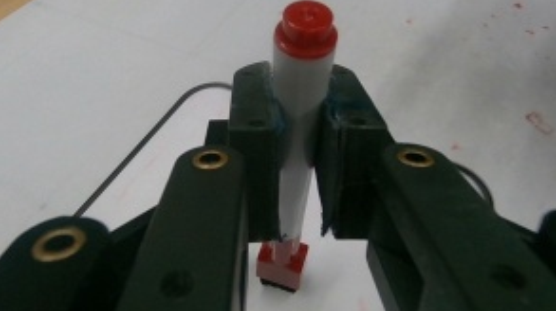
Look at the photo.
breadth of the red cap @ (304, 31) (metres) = 0.012
